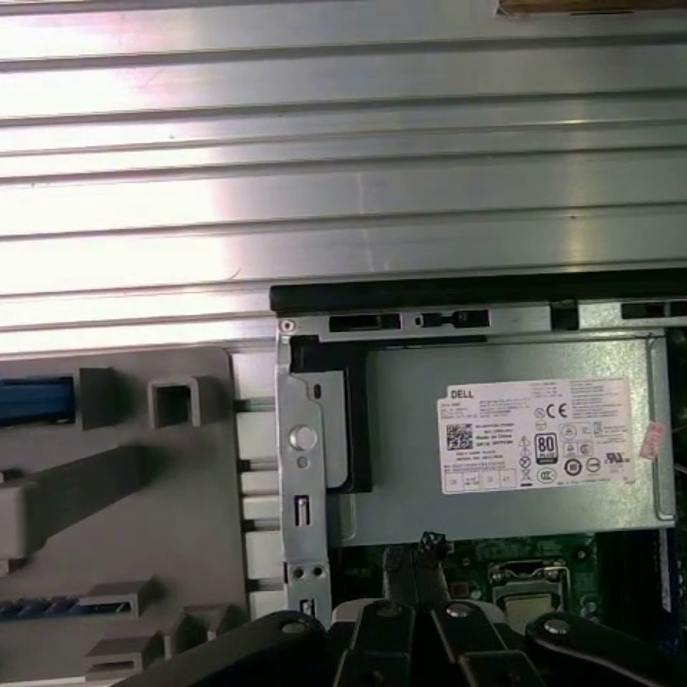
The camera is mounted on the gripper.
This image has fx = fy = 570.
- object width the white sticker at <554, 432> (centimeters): 4.2
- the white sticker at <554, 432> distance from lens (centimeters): 22.3
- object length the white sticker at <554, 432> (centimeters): 7.6
